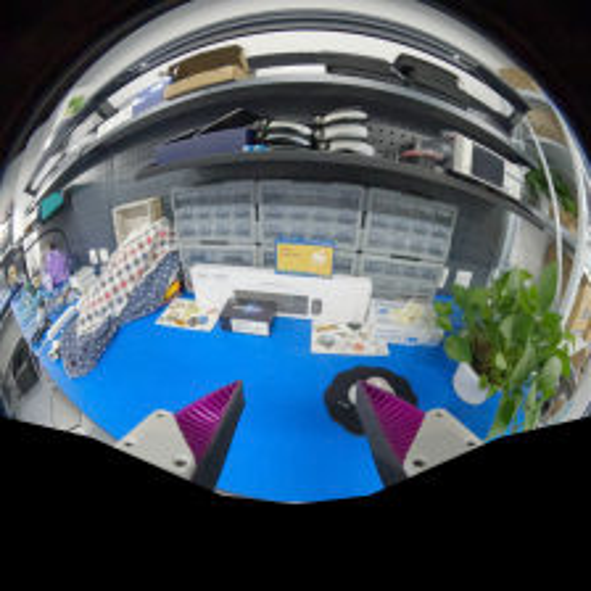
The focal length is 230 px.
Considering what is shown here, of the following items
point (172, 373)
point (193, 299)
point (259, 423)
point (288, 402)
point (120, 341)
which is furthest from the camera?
point (193, 299)

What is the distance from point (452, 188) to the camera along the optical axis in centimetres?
61.4

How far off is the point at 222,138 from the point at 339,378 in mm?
639

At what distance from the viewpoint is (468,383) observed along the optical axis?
0.385m

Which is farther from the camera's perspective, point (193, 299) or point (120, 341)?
point (193, 299)

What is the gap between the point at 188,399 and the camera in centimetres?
43.0

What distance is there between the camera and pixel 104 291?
55.1 centimetres

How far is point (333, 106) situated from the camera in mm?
543

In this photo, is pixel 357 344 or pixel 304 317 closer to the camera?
pixel 357 344

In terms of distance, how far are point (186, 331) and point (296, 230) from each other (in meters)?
0.438

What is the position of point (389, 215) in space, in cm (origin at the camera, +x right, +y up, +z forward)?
(25.3, 21.7, 56.6)

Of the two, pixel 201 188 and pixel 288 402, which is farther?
pixel 201 188

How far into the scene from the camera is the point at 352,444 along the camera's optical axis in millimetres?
360

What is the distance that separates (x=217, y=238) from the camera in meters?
0.675

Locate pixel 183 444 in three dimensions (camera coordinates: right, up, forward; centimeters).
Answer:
(-4.7, -6.3, 7.2)

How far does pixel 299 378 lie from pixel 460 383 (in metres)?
0.400

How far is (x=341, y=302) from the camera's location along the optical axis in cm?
64.7

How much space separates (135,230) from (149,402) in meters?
0.627

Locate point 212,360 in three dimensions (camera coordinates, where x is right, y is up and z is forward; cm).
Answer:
(-21.1, -16.5, 54.1)

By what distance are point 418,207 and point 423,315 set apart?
0.312 m

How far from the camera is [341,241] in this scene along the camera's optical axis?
629 mm

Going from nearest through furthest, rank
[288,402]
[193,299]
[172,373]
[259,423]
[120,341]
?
[259,423] → [288,402] → [172,373] → [120,341] → [193,299]

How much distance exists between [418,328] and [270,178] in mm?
658
